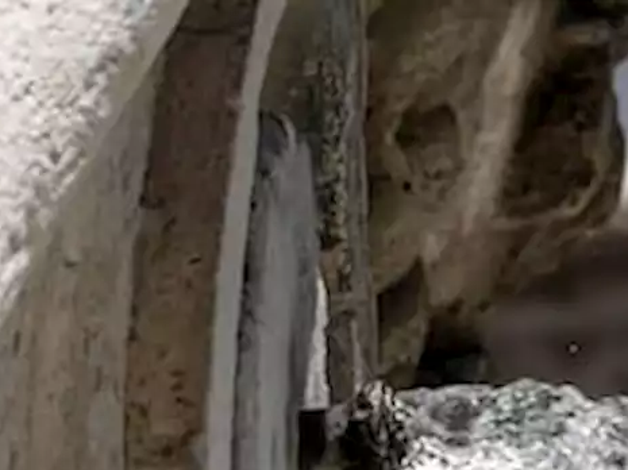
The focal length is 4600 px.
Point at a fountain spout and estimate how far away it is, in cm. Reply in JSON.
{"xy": [353, 443], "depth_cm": 163.8}
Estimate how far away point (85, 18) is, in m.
1.283
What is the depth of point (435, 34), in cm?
190.8
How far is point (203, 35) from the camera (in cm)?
145.9
